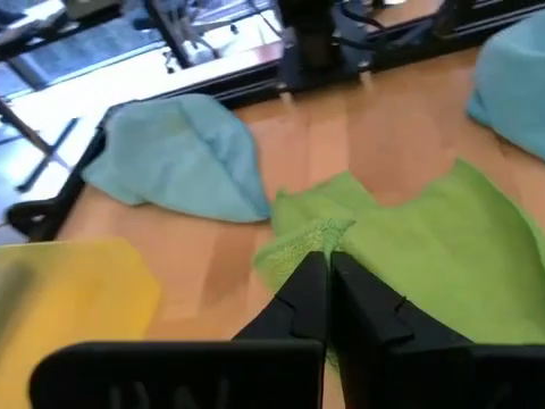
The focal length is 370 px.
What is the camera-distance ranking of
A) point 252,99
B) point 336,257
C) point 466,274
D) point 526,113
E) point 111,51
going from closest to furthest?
1. point 336,257
2. point 466,274
3. point 526,113
4. point 252,99
5. point 111,51

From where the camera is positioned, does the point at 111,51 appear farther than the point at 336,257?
Yes

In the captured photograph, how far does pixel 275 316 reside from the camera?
6.7cm

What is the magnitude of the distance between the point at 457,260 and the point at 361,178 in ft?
0.41

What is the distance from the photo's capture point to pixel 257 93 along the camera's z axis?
1.680 feet

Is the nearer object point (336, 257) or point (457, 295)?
point (336, 257)

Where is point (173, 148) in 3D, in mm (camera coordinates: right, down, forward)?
(-126, -71, 479)

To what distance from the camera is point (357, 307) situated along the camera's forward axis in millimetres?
74

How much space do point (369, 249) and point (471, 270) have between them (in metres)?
0.07

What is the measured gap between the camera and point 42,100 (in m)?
3.55

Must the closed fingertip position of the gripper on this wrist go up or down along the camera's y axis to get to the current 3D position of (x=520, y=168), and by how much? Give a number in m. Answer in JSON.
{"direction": "up", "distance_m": 0.051}

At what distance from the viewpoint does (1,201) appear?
101.68 inches

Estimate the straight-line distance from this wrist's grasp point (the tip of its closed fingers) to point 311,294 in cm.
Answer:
3.5

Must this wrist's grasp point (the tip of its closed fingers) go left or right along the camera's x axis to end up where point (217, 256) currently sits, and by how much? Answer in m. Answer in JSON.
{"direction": "left", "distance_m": 0.071}

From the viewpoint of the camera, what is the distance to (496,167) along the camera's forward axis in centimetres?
30.7

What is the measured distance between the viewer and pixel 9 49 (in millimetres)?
1782

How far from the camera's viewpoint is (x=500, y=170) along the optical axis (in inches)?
11.94

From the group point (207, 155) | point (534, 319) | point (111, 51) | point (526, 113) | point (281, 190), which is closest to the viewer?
point (534, 319)

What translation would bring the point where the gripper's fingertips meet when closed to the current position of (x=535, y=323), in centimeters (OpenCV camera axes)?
(14.7, 5.4, 10.8)

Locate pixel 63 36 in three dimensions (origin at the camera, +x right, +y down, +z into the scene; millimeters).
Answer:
(-914, -733, 1669)

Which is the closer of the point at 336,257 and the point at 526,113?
the point at 336,257

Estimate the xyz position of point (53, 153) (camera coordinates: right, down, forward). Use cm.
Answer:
(-156.3, -36.1, 273.5)

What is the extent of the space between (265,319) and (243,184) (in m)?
0.35

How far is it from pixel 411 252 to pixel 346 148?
15.6cm

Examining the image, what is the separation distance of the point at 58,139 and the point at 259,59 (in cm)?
280.4

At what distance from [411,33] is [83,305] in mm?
490

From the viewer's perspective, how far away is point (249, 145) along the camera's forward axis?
0.45 meters
